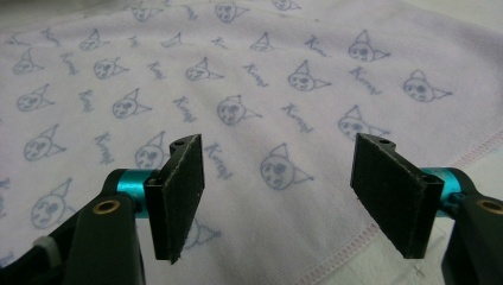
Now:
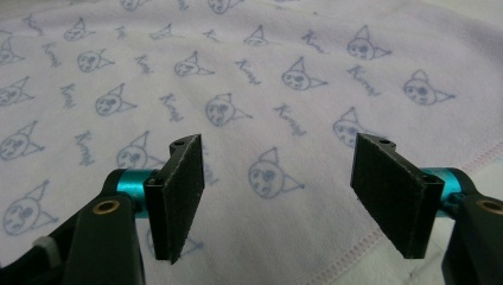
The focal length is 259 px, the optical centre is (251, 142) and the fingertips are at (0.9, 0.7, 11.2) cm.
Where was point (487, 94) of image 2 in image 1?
[482, 90]
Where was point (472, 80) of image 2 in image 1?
[468, 78]
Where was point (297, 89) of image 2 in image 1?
[302, 90]
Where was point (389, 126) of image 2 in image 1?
[391, 122]
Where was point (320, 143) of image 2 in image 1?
[327, 138]
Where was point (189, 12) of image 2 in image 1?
[197, 21]
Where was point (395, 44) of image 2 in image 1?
[393, 47]
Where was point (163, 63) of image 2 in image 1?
[175, 69]
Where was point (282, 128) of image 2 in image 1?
[291, 126]
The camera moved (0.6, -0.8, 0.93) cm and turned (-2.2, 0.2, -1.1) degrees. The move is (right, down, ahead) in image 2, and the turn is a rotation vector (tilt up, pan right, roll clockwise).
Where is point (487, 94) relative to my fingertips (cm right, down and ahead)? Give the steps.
In image 1: (482, 90)
Lens distortion: small, but the point shifts too little to triangulate reliably
Estimated depth ≈ 16.6 cm
Right of the camera ≈ 15.3 cm
Down from the camera ≈ -3.1 cm
Offset = (right, down, depth) - fingertips = (15.3, -3.1, 16.6) - (0.9, 0.7, 11.2) = (14.4, -3.8, 5.4) cm
Between the fingers? no
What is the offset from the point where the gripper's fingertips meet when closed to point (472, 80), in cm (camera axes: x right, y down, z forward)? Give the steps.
In image 1: (468, 78)
Lens distortion: small
Corrected for the turn = (468, 78) rotated by (2.2, -0.2, 1.1) degrees = (470, 72)
Shift in y = 72 - 80 = -8 px, too small to triangulate
Estimated depth ≈ 17.4 cm
Right of the camera ≈ 15.1 cm
Down from the camera ≈ -4.2 cm
Offset = (right, down, depth) - fingertips = (15.1, -4.2, 17.4) - (0.9, 0.7, 11.2) = (14.2, -4.9, 6.2) cm
Between the fingers? no
